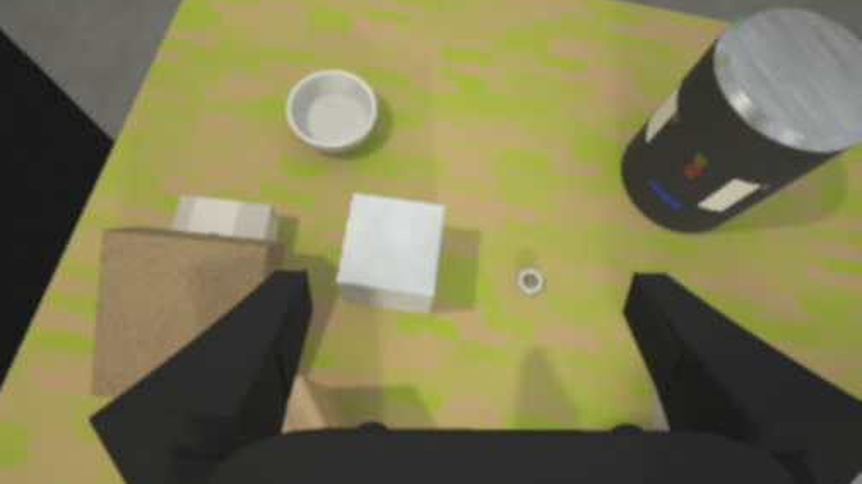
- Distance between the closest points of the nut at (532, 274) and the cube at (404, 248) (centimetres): 4.8
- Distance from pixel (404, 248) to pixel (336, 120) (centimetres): 11.4
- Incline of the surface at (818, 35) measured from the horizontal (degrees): 0
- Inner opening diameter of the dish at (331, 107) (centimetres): 4.8
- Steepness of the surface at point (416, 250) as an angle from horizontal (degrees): 0
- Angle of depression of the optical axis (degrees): 71
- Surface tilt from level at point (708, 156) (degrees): 90
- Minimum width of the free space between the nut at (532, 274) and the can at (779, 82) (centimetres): 7.5
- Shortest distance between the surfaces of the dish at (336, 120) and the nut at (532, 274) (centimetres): 12.0
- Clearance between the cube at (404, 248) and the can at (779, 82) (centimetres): 11.8
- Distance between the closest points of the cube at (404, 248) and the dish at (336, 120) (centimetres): 4.3
